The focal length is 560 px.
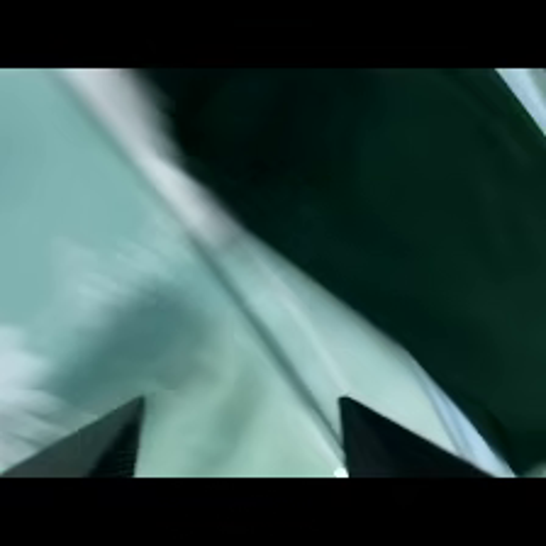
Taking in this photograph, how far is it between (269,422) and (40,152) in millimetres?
231

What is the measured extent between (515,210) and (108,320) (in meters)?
0.29

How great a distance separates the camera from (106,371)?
1.170 feet

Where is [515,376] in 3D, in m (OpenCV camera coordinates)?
(0.211, 0.054, 0.425)

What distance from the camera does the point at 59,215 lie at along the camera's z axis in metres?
0.35

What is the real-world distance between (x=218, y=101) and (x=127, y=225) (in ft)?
0.32

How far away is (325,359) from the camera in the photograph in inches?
15.59

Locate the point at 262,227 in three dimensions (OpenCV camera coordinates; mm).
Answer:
(17, -52, 374)

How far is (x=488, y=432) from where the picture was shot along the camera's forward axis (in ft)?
1.41

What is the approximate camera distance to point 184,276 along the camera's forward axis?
366 mm

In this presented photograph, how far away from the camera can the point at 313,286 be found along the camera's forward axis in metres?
0.39

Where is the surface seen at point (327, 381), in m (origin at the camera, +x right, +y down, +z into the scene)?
(0.065, 0.055, 0.398)

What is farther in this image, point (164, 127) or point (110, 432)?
point (164, 127)

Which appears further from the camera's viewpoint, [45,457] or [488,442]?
[488,442]

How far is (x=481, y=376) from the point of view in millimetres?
421

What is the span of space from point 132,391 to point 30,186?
143 millimetres

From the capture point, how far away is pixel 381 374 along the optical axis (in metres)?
0.41

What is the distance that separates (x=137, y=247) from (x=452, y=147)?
226 millimetres

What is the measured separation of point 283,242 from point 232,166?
0.06m

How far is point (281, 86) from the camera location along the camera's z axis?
0.36 meters
